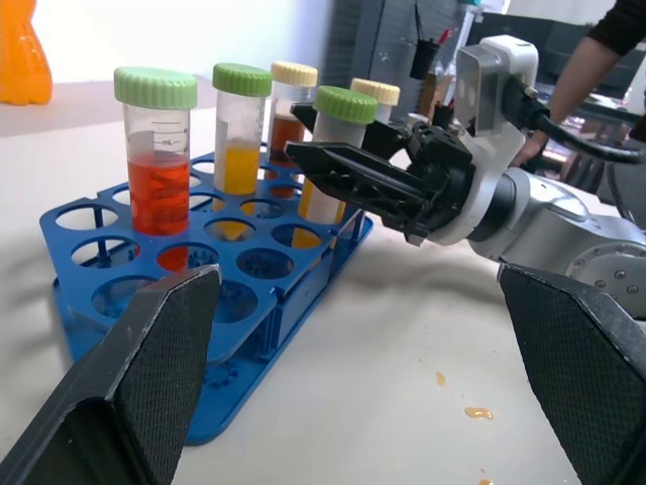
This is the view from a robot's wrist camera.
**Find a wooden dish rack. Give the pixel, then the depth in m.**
I can't tell, because I don't see any wooden dish rack.

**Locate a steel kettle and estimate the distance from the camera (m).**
The camera can't see the steel kettle from here.

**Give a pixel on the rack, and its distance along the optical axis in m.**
column 228, row 342, 0.144 m

